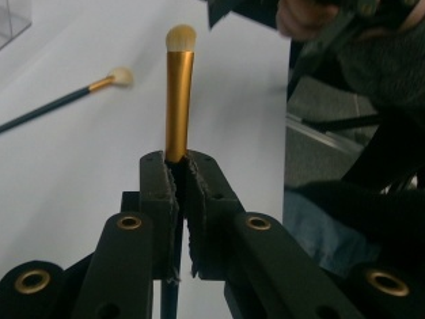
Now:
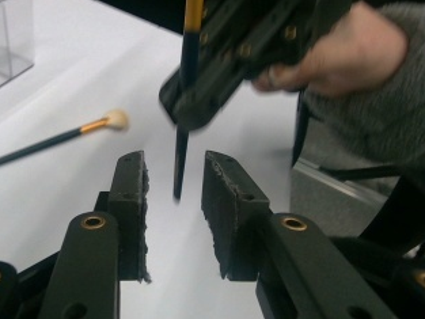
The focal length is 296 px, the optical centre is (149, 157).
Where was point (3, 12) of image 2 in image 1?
out of view
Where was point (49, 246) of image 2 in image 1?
[76, 197]
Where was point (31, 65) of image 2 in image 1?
[29, 24]
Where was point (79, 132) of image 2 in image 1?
[88, 90]
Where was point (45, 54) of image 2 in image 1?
[41, 12]
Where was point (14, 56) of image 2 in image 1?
[11, 14]
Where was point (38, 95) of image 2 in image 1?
[41, 55]
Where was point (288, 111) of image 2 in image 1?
[281, 64]
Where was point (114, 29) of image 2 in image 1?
out of view
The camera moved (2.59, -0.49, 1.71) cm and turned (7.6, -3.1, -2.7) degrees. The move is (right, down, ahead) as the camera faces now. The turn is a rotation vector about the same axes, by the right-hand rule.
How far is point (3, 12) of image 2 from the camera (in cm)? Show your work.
Match in image 1: out of view, so can't triangulate
Estimated depth ≈ 26.9 cm
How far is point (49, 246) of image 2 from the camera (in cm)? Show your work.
Match in image 1: (76, 197)
Lens distortion: small
Without the rotation = (76, 197) rotated by (-7.6, 3.1, 2.7) degrees = (88, 234)
Disparity in x = 88 − 49 = 39 px
Pixels from centre = 88 − 149 = -61 px
Depth = (focal length × move right − pixels from centre × move ahead) / disparity = (296 × 2.59 − (-61) × 1.71) / 39 = (766.64 − (-104.31)) / 39 = 870.95 / 39 = 22.3 cm
